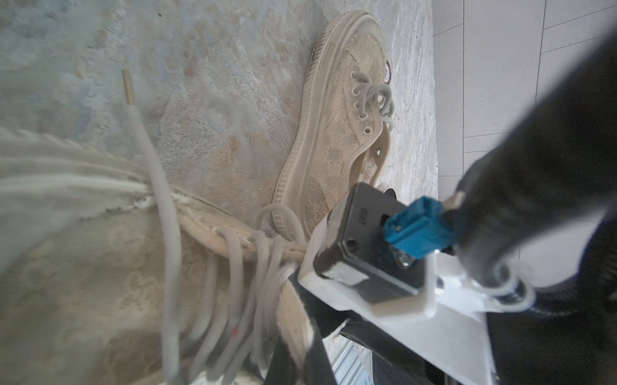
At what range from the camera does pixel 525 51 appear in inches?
17.26

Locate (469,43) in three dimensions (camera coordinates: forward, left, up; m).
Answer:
(0.483, -0.383, 0.333)

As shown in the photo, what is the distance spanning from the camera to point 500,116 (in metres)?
0.498

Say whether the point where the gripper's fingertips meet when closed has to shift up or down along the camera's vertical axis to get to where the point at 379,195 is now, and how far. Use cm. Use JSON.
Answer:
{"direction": "up", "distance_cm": 5.3}

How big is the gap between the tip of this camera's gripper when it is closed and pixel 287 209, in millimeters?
104

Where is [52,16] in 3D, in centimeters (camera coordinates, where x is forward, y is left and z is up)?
(11.5, 13.1, 9.3)

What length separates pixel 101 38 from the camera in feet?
0.418

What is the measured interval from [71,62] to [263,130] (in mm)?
125

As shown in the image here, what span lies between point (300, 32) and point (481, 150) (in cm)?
56.4

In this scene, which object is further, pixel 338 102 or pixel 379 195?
pixel 338 102

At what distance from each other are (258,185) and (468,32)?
60.0 cm

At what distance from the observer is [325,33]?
22.5 centimetres

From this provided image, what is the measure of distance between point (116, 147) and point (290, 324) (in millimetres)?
145

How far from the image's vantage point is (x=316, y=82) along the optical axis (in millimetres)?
214

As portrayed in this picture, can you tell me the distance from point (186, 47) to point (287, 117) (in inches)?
3.87

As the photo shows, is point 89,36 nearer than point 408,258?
No

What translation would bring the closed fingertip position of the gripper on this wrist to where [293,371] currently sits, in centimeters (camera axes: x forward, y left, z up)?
(-3.1, 0.2, 0.3)

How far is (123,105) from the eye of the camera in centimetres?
13.6

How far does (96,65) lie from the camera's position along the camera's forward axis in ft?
0.416

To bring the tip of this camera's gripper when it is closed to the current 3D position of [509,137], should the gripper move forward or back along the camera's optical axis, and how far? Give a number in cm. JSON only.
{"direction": "back", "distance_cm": 5.0}

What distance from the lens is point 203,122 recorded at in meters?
0.169

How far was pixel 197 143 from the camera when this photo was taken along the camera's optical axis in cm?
16.8

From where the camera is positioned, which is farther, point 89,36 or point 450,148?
point 450,148

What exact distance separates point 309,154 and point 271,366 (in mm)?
167

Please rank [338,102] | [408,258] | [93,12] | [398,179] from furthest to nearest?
1. [398,179]
2. [338,102]
3. [93,12]
4. [408,258]

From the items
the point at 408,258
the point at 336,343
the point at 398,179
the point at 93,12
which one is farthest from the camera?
the point at 398,179

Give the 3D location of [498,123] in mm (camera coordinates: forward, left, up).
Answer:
(505, -468, 172)
